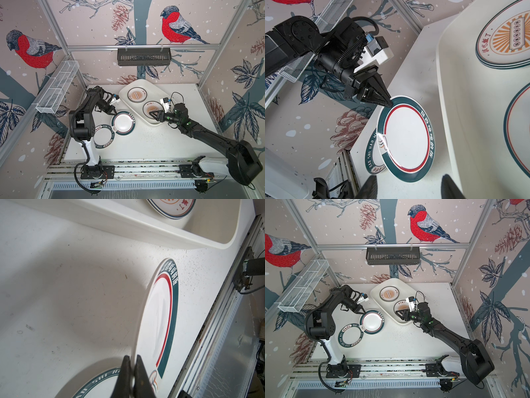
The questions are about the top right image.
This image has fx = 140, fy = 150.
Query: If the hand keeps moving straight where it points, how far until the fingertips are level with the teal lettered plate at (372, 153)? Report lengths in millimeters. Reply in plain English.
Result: The along-axis distance from the fingertips to the teal lettered plate at (372, 153) works out to 311 mm.
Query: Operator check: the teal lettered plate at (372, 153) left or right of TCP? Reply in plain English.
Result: The lateral correction needed for the teal lettered plate at (372, 153) is to the left.
